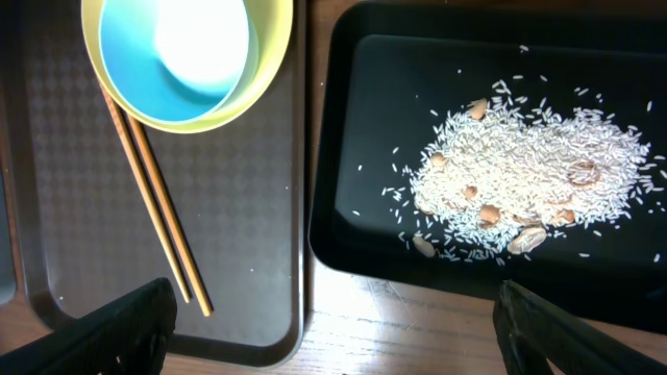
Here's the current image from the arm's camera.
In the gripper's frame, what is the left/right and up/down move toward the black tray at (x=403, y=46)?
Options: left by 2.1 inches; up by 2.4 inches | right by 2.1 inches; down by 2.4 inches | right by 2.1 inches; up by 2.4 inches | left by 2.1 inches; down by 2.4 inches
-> right by 2.1 inches; up by 2.4 inches
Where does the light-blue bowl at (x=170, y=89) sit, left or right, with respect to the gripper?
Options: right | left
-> left
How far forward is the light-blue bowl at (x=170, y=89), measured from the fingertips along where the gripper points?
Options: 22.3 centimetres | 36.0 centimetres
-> 22.3 centimetres
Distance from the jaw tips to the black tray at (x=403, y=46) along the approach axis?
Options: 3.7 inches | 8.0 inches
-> 8.0 inches
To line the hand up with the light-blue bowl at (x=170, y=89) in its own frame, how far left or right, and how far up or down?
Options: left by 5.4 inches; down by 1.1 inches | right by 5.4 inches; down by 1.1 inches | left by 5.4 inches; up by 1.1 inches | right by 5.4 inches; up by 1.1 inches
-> left by 5.4 inches; up by 1.1 inches
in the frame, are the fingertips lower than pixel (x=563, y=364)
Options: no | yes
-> no
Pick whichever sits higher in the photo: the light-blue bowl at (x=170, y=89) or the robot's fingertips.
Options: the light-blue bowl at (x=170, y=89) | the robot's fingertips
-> the light-blue bowl at (x=170, y=89)
